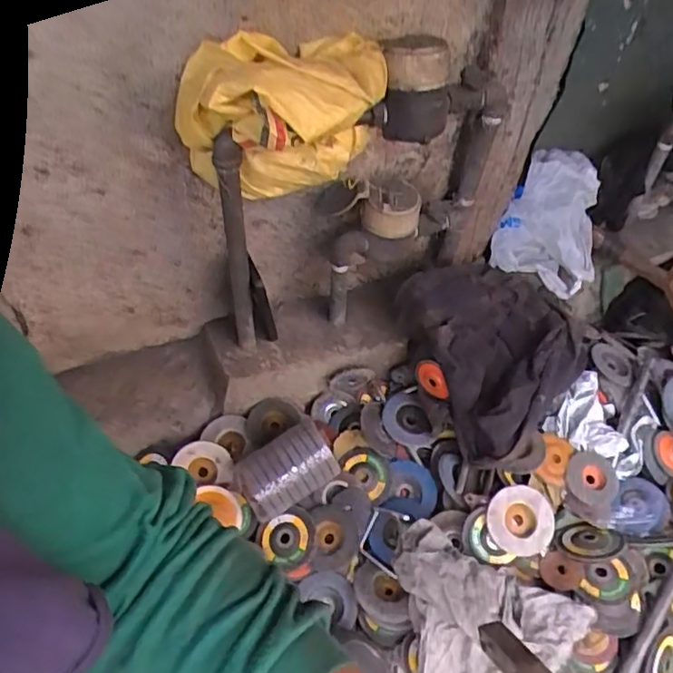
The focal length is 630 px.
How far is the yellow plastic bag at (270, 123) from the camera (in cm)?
73.4
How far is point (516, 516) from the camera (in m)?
0.900
